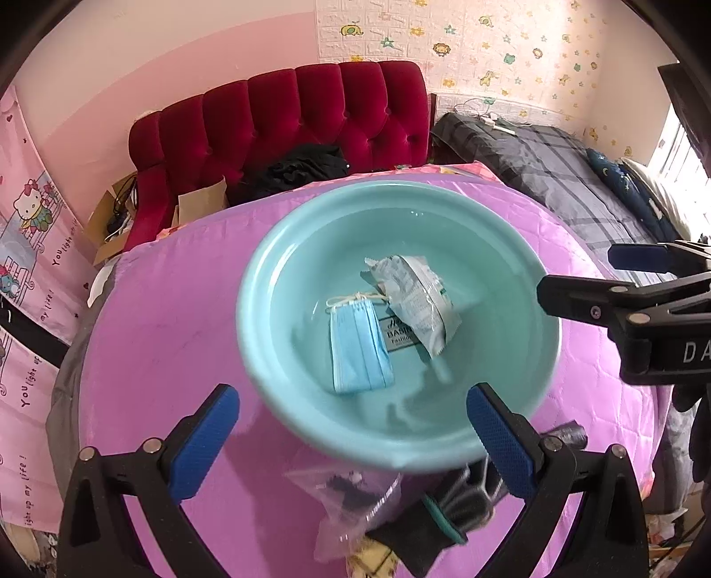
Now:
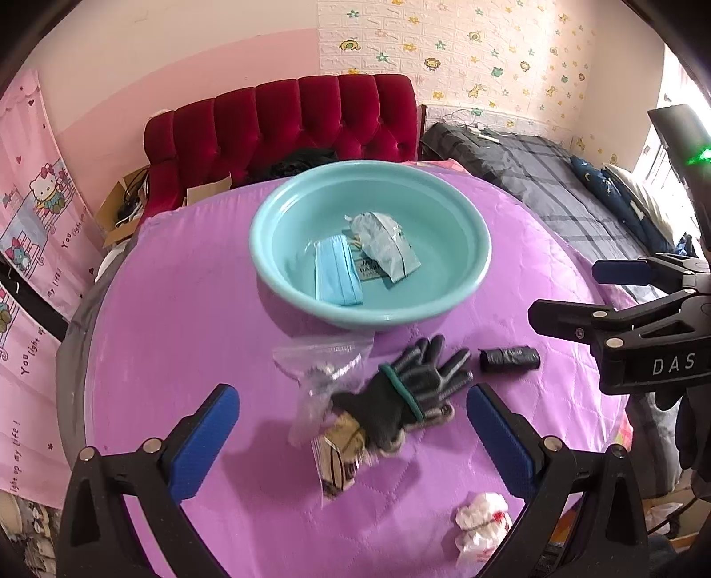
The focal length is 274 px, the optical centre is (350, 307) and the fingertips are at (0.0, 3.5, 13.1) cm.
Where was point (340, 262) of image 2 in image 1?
[365, 340]
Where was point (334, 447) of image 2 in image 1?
[366, 574]
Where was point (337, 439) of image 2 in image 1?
[369, 561]
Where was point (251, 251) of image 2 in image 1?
[240, 341]
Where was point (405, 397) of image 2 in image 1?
[446, 532]
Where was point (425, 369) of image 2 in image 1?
[473, 491]
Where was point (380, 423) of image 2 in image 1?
[418, 559]
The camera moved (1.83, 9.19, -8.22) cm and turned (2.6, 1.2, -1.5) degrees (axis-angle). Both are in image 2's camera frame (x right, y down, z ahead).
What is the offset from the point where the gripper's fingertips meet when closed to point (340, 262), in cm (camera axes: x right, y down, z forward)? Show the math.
Same point in image 1: (365, 340)
Lens distortion: small
With the camera's turn undone = (365, 340) rotated by (-2.6, -1.2, 1.5) degrees = (358, 353)
Parallax in y = 353 - 262 = 91 px
Pixels from centre = 353 - 307 = 46 px
Depth = (focal length * move down - pixels from centre * move ahead) / parallax = (274 * 9.19 - 46 * (-8.22)) / 91 = (2518.06 - (-378.12)) / 91 = 2896.18 / 91 = 31.8 cm
Right of the camera = (x - centre x) * depth / focal length = (340 - 350) * 31.8 / 274 = -1.2 cm
Down from the camera = (y - centre y) * depth / focal length = (262 - 307) * 31.8 / 274 = -5.2 cm
Offset = (right, down, depth) - fingertips = (-1.2, -5.2, 31.8) - (0.0, 3.5, 13.1) = (-1.2, -8.7, 18.7) cm
If I closed now, would that point be between the fingertips? no
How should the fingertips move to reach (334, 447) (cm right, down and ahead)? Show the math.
Same point in image 1: (366, 574)
Lens distortion: too large to triangulate
Estimated depth ≈ 20.1 cm
Right of the camera ≈ -1.3 cm
Down from the camera ≈ 11.3 cm
Offset = (right, down, depth) - fingertips = (-1.3, 11.3, 20.1) - (0.0, 3.5, 13.1) = (-1.3, 7.8, 7.0) cm
If I closed now, would that point be between the fingertips? no
